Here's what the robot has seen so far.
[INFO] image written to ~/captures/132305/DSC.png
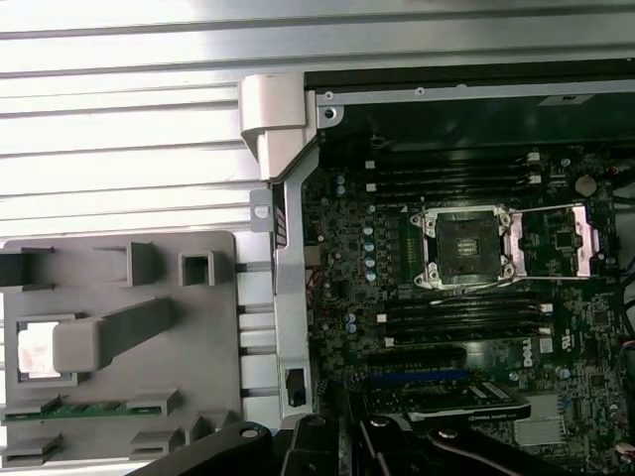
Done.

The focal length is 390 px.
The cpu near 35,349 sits 35.0 centimetres from the camera.
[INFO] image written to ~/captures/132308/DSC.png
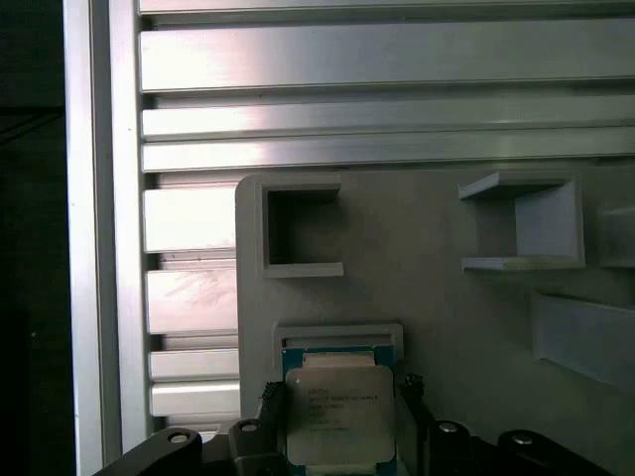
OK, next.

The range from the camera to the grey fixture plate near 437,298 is 18.8 centimetres.
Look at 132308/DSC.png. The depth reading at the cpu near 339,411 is 15.3 centimetres.
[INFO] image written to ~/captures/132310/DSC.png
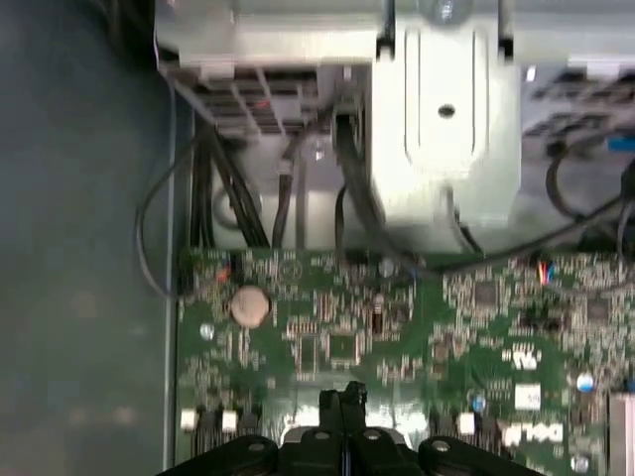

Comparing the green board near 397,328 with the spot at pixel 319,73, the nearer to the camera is the spot at pixel 319,73.
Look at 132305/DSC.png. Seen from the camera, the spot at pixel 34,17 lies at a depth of 38.0 centimetres.
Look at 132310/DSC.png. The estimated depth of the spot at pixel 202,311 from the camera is 21.0 centimetres.
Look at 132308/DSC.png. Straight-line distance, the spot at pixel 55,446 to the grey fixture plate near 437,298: 121.4 centimetres.
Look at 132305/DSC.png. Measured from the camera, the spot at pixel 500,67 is 21.2 centimetres away.
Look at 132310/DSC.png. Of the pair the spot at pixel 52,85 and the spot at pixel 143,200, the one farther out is the spot at pixel 143,200.
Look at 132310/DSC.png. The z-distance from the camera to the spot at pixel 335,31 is 13.0 centimetres.
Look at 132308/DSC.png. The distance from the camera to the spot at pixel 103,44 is 19.6 centimetres.
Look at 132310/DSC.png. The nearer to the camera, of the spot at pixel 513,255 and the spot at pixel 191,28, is the spot at pixel 191,28.
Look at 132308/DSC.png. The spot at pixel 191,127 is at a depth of 19.5 centimetres.
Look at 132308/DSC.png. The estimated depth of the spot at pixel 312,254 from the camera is 18.8 centimetres.
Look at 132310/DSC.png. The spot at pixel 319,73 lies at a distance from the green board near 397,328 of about 13.1 centimetres.
